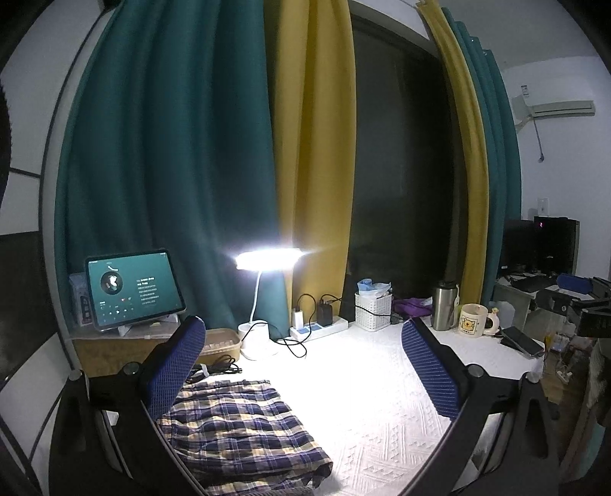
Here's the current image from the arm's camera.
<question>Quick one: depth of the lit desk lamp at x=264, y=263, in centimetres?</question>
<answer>About 50 cm from the camera.</answer>
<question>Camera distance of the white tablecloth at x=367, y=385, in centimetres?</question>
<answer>About 45 cm.</answer>
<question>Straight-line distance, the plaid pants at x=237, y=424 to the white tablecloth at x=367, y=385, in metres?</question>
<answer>I get 0.30 m.</answer>
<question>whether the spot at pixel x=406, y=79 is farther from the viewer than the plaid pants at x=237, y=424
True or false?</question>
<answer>True</answer>
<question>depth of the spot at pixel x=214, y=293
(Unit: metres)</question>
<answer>I'd estimate 0.59 m.</answer>
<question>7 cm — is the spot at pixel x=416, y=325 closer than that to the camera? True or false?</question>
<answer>False</answer>
